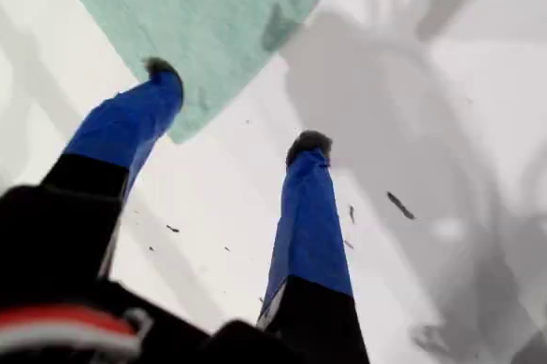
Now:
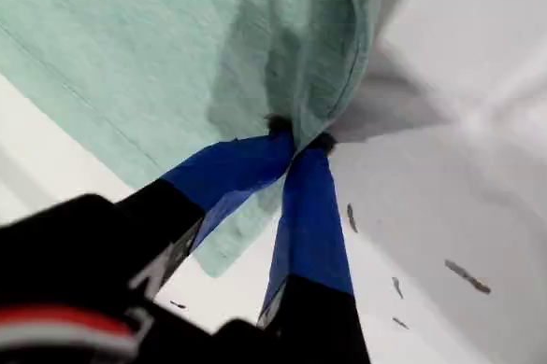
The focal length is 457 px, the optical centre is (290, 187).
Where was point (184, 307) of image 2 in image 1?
[168, 229]
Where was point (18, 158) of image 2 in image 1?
[39, 68]
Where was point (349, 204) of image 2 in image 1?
hidden
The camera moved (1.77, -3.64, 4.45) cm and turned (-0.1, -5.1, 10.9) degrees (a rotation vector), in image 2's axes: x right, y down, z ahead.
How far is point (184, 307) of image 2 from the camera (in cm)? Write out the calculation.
In image 1: (168, 229)
Lens distortion: small
Corrected for the turn = (168, 229) rotated by (0.1, 5.1, -10.9) degrees = (220, 246)
Parallax in y = 246 - 307 = -61 px
Pixels from centre = 246 - 187 = 59 px
Depth = (focal length * move down - pixels from centre * move ahead) / parallax = (457 * (-3.64) - 59 * 4.45) / (-61) = (-1663.48 - 262.55) / (-61) = -1926.03 / (-61) = 31.6 cm
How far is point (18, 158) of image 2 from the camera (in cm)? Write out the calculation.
In image 1: (39, 68)
Lens distortion: small
Corrected for the turn = (39, 68) rotated by (0.1, 5.1, -10.9) degrees = (72, 116)
Parallax in x = 72 - 18 = 54 px
Pixels from centre = 72 - 290 = -218 px
Depth = (focal length * move right - pixels from centre * move ahead) / parallax = (457 * 1.77 - (-218) * 4.45) / 54 = (808.89 - (-970.1)) / 54 = 1778.99 / 54 = 32.9 cm
